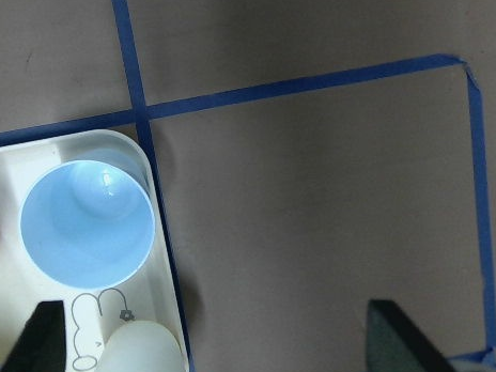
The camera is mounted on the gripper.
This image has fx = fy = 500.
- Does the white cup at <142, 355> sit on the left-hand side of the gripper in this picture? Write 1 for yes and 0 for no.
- 1
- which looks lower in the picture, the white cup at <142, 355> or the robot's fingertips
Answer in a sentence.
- In the picture, the white cup at <142, 355> appears lower than the robot's fingertips.
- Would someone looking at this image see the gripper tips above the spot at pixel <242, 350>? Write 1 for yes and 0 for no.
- 1.
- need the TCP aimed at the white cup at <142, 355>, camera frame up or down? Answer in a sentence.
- Go down.
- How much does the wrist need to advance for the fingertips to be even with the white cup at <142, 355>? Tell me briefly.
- About 15.2 cm along the axis.
